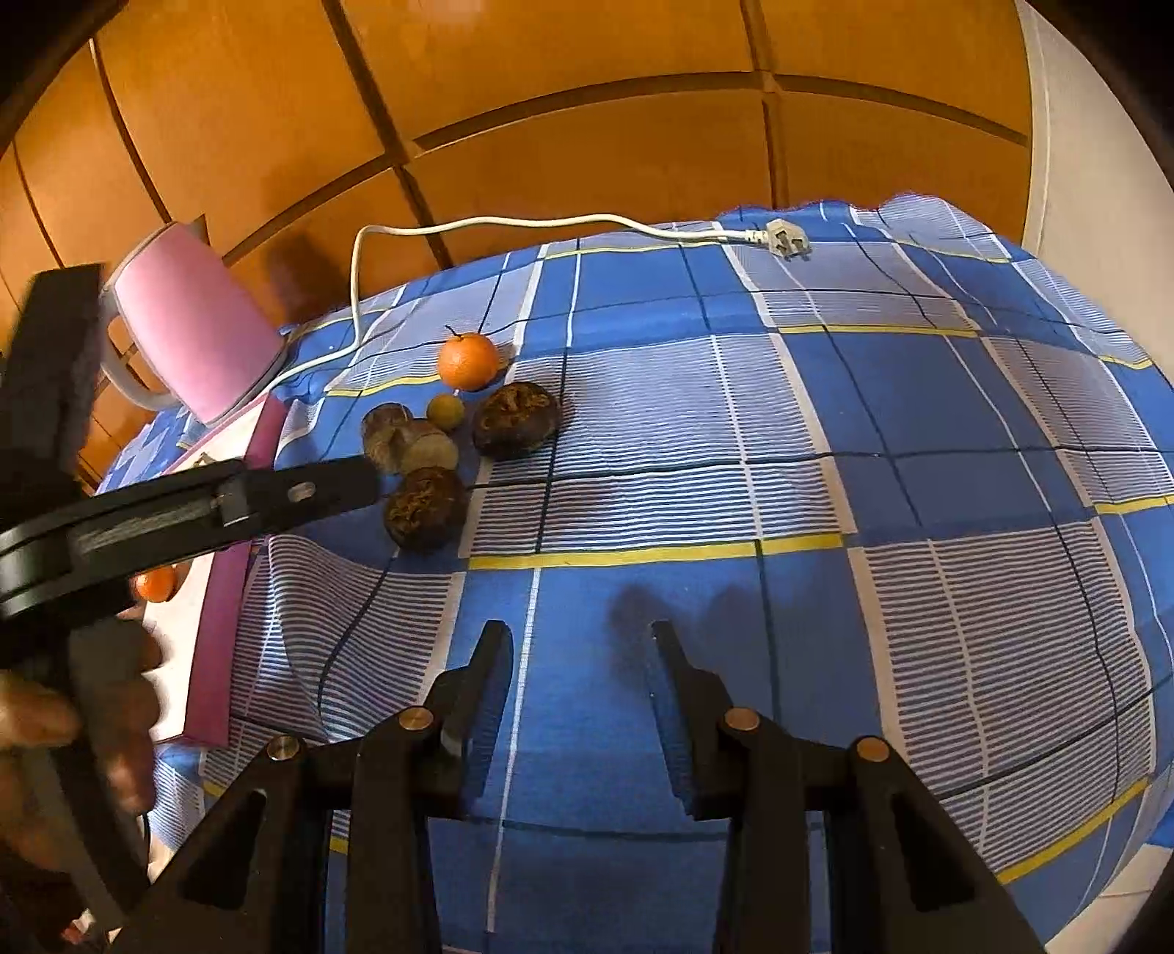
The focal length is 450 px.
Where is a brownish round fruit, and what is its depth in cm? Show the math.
Pixel: (515, 419)
Edges: (481, 452), (546, 390)
Apparent size = √((546 - 481)² + (452 - 390)²) = 90 px
Physical size ≈ 4.7 cm
Depth = focal length × physical size / apparent size = 450 × 4.7 / 90 = 23.5 cm
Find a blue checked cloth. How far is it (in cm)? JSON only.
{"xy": [882, 465], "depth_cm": 17.7}
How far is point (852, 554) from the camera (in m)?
0.16
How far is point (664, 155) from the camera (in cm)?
33.8
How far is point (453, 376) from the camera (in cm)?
27.1
